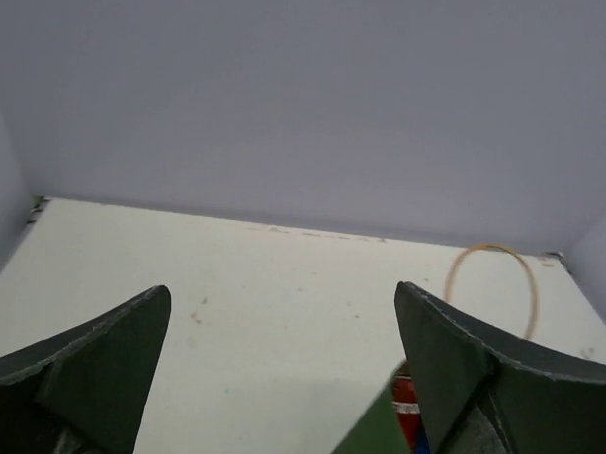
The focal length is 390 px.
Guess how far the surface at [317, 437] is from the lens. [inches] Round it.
20 inches
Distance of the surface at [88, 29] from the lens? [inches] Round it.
21 inches
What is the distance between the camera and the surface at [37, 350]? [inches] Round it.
3 inches
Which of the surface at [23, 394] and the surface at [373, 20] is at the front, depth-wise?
the surface at [23, 394]
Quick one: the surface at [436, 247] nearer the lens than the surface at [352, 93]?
no
